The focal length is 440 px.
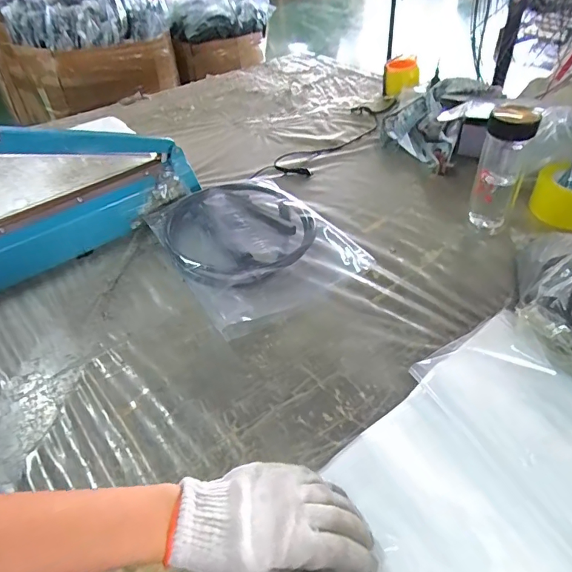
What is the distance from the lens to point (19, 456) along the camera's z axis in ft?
1.533

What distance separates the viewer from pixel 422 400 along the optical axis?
466mm

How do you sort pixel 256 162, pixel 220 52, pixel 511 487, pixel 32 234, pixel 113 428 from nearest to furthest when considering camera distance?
pixel 511 487 → pixel 113 428 → pixel 32 234 → pixel 256 162 → pixel 220 52

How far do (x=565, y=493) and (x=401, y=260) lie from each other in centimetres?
37.4

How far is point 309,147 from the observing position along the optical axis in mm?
999

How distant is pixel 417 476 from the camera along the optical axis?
406 millimetres

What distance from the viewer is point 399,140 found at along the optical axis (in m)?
0.943

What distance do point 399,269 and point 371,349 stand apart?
0.548ft

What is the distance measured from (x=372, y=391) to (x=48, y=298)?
48.0 cm

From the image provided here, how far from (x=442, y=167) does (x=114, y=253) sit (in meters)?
0.636

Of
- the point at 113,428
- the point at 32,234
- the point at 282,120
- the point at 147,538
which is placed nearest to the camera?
the point at 147,538

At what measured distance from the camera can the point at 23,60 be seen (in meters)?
2.064

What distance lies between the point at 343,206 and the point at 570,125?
39.7 cm

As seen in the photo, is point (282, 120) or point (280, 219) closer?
point (280, 219)

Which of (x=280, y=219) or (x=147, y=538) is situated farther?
(x=280, y=219)

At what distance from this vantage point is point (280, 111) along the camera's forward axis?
120.4 cm

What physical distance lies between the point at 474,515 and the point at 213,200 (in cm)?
62.1

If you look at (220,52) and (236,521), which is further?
(220,52)

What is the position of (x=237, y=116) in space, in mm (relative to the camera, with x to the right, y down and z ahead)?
(-126, -443, 1160)

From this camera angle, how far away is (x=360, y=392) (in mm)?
505

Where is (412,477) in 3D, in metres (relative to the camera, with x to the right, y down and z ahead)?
(0.116, 0.175, 0.406)

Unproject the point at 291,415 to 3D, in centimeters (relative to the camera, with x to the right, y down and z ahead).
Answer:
(0.6, 14.3, 48.9)

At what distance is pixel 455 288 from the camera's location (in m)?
0.637
